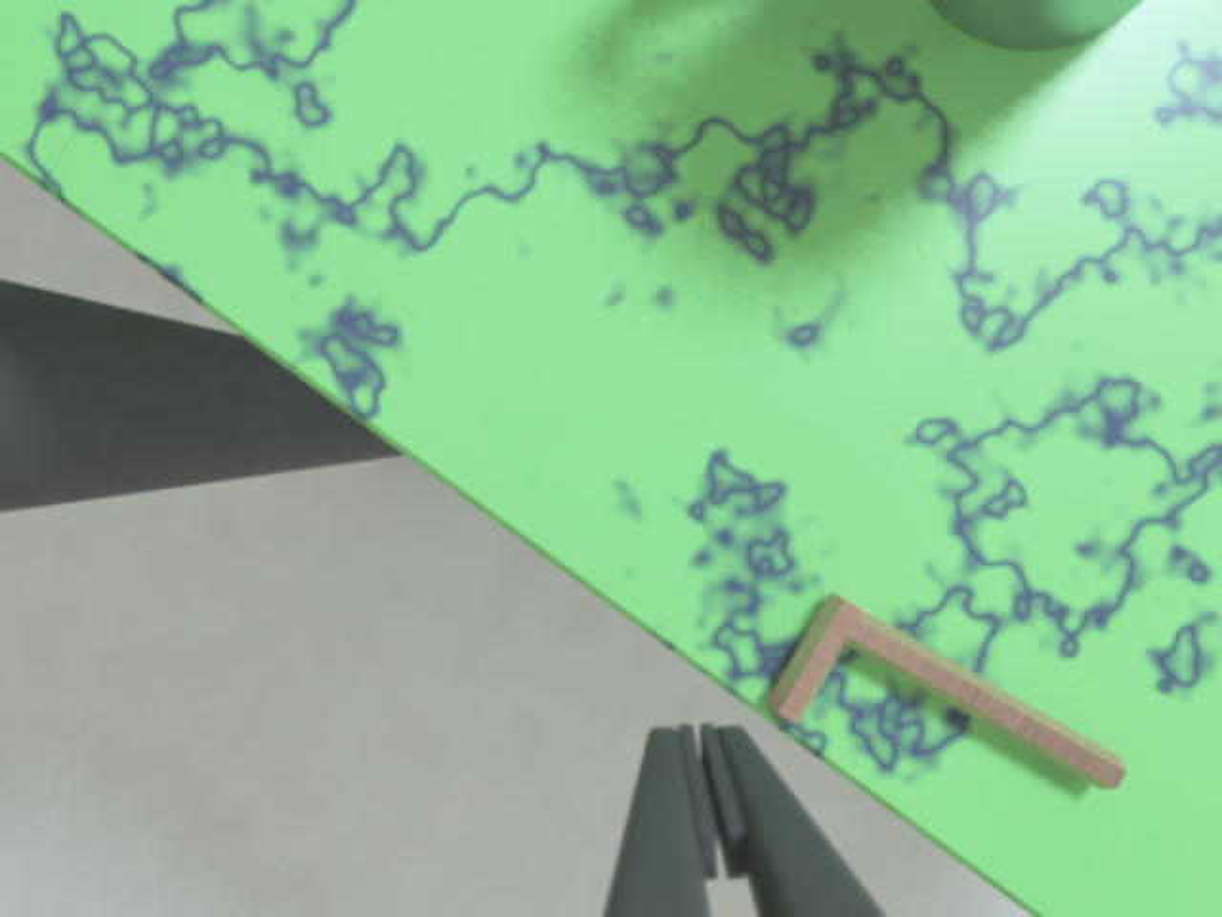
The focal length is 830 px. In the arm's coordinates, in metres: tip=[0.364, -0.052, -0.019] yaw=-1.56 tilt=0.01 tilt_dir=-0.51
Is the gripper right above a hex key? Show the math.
Hex key: pixel (938, 681)
Spot straight below the gripper: (669, 627)
Offset right in the image ≈ 0.062 m
Offset up in the image ≈ -0.013 m
Image right, in the arm's axes = (cos(yaw), sin(yaw)) = (cos(-1.56), sin(-1.56)) = (0.011, -1.000)
Image up, in the arm's axes = (-sin(yaw), cos(yaw)) = (1.000, 0.011)
Move = offset right · image right + offset up · image up = 0.062 · (0.011, -1.000) + (-0.013) · (1.000, 0.011) = (-0.012, -0.062) m
Target = tip + move = (0.364, -0.052) + (-0.012, -0.062) = (0.352, -0.114) m
Length of the move = √((-0.012)² + (-0.062)²) = 0.063 m
Lined up (within 0.02 m)? 0.063 ≥ 0.02, so no
